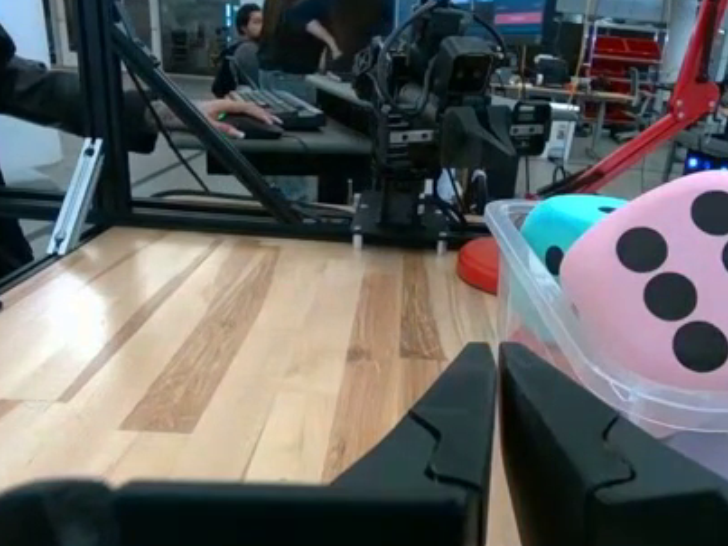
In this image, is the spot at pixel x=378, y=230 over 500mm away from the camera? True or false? true
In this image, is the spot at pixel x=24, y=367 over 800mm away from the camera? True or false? false
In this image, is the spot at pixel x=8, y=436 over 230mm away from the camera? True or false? true
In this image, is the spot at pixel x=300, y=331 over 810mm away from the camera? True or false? false
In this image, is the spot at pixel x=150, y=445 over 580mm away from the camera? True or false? false
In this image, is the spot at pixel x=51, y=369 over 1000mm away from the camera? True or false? false
